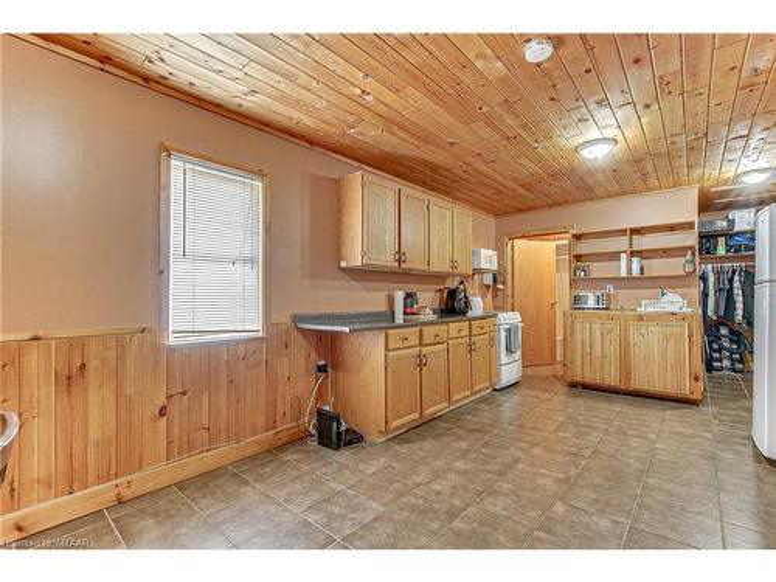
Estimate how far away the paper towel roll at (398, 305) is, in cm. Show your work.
Edge pixels: (398, 290), (398, 323)
Real size ~ 34.7 cm
Size in pixels = 323 - 290 = 33 px
Focal length ~ 360 px
Distance = focal length * real size / size in pixels = 360 * 34.7 / 33 = 378.5 cm
